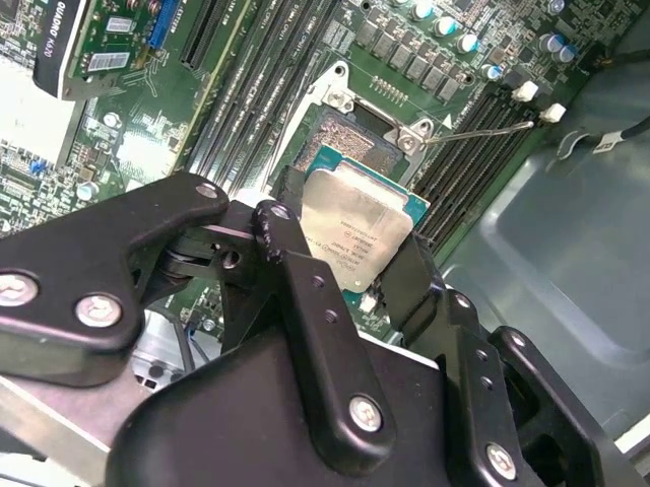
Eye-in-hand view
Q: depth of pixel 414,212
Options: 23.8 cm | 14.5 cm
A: 14.5 cm
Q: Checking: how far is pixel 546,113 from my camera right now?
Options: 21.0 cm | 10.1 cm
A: 21.0 cm
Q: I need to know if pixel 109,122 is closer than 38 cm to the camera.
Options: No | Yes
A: Yes
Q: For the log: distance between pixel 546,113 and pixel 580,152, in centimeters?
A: 2.7 cm.
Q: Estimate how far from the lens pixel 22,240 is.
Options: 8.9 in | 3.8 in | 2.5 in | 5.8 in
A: 2.5 in
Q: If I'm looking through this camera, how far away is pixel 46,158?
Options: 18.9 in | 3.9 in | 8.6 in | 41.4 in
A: 8.6 in
